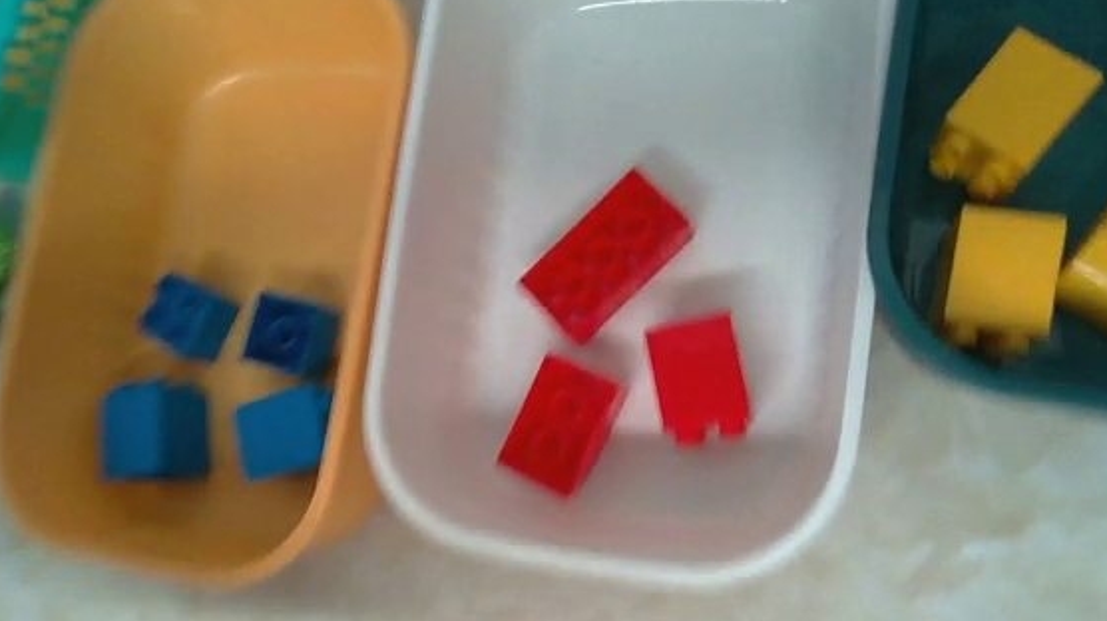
If the larger blue brick at (154, 420) were packed so it is in the same image column as the red lego at (636, 231), would that mean pushing it left? No
Cutting a strip off one side of this photo to lose the yellow brick at (1030, 92) but keep the larger blue brick at (154, 420), which side should I cut, right or left? Right
If the picture were mirrored top-to-bottom, would the larger blue brick at (154, 420) then sit nearer the top edge than the red lego at (636, 231)? Yes
From the camera's view, the space between the yellow brick at (1030, 92) and the red lego at (636, 231) lies on which side of the red lego at (636, 231), left or right? Right
